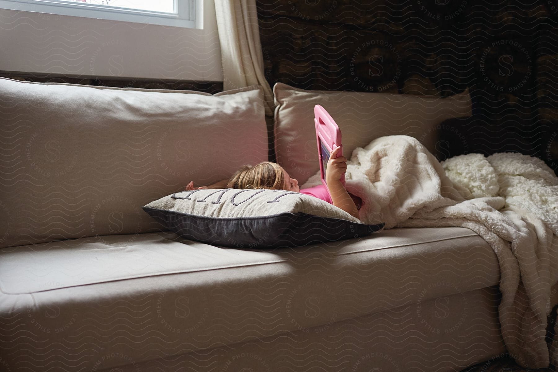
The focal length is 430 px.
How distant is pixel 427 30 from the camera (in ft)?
6.30

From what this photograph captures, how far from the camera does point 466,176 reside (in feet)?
4.40

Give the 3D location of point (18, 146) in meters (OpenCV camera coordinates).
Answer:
(-0.61, -0.09, 1.01)

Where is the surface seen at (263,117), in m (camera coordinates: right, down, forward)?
(-0.05, -0.22, 1.37)

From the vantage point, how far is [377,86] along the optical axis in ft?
6.11

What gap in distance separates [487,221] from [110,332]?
92cm

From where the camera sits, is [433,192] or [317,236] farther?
[433,192]

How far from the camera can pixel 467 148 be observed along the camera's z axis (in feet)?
5.16

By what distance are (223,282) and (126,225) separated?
42 centimetres

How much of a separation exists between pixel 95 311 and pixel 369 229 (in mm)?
617

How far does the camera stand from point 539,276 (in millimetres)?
1096

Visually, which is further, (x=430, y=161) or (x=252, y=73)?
(x=252, y=73)

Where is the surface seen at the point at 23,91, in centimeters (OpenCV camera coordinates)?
(-62, -23, 105)

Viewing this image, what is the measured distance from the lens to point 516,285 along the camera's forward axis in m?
1.08

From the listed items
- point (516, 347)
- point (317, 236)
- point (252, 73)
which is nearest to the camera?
point (317, 236)

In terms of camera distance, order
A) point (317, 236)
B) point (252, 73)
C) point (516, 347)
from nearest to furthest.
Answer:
1. point (317, 236)
2. point (516, 347)
3. point (252, 73)

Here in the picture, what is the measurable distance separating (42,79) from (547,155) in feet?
6.00

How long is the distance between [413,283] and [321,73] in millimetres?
1055

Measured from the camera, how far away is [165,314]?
30.0 inches

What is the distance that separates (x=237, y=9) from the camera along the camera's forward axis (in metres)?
1.53

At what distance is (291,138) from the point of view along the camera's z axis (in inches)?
54.4

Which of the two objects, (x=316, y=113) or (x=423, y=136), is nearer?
(x=316, y=113)
